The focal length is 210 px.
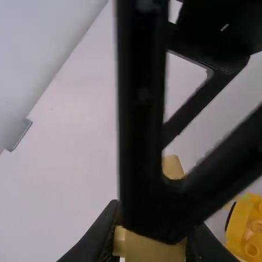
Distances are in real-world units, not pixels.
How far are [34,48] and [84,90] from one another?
0.496 feet

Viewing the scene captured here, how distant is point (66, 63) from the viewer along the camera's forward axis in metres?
0.46

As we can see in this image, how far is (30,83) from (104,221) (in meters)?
0.43

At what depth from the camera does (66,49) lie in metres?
0.48

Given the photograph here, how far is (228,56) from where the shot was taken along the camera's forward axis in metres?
0.11

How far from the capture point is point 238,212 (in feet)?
0.51

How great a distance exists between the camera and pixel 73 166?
0.993 ft

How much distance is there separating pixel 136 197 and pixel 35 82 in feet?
1.51

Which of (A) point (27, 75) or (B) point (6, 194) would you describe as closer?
(B) point (6, 194)

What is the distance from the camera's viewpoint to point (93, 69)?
15.58 inches

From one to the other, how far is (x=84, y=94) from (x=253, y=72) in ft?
0.85

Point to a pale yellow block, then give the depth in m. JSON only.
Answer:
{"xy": [149, 250], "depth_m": 0.061}

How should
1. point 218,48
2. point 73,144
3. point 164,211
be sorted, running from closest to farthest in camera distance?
point 164,211
point 218,48
point 73,144

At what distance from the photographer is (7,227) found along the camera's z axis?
0.31 meters

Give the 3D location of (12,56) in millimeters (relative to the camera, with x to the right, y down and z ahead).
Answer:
(-216, -137, 408)

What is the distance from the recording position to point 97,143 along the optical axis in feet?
0.99

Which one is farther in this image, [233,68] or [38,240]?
[38,240]

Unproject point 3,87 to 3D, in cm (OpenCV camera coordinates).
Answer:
(-23.3, -7.9, 40.8)
